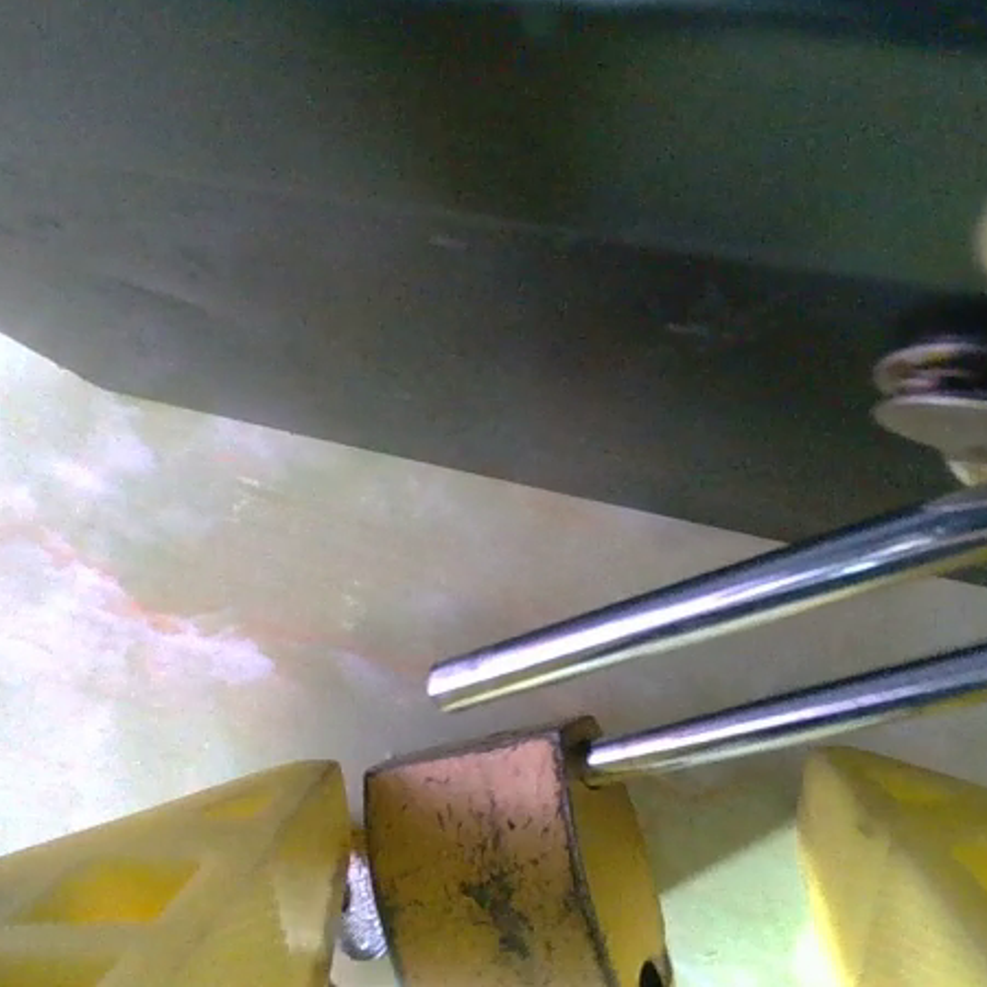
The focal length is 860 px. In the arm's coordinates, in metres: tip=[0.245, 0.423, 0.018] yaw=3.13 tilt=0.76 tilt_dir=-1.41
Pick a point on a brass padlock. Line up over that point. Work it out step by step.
Brass padlock: at (508, 867)
Where the gripper would land: (573, 796)
Error right in the image: about -0.005 m
Error up in the image: about -0.006 m
Image right, in the arm's axes = (cos(yaw), sin(yaw)) = (cos(3.13), sin(3.13)) = (-1.000, 0.012)
Image up, in the arm's axes = (-sin(yaw), cos(yaw)) = (-0.012, -1.000)
Move = error right * image right + error up * image up = -0.005 * (-1.000, 0.012) + (-0.006) * (-0.012, -1.000) = (0.005, 0.006) m
Goal = tip + move = (0.245, 0.423) + (0.005, 0.006) = (0.250, 0.429) m
Distance to move = sqrt(0.005^2 + 0.006^2) = 0.008 m
Lined up before moving (within 0.02 m)? 0.008 < 0.02, so yes
